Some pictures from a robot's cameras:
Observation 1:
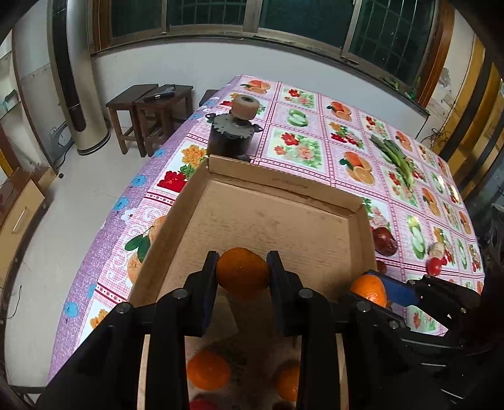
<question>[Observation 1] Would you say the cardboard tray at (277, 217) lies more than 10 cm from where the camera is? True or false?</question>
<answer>true</answer>
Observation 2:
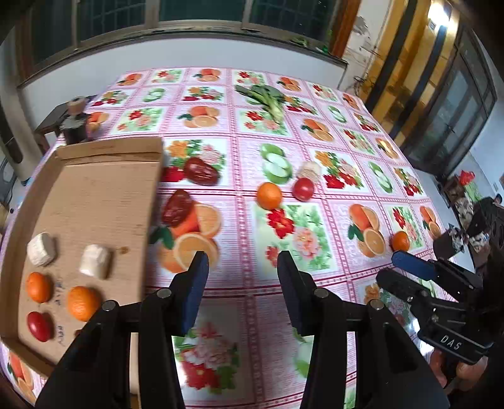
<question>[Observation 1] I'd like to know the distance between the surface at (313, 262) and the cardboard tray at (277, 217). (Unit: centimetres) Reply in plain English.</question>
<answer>6.6 cm or so.</answer>
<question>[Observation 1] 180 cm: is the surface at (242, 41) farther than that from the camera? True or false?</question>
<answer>false</answer>
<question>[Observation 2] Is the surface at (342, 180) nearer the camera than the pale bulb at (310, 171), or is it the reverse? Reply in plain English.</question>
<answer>Looks like the pale bulb at (310, 171).</answer>
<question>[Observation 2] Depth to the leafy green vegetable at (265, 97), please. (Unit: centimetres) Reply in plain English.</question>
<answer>Estimated at 38.6 cm.</answer>
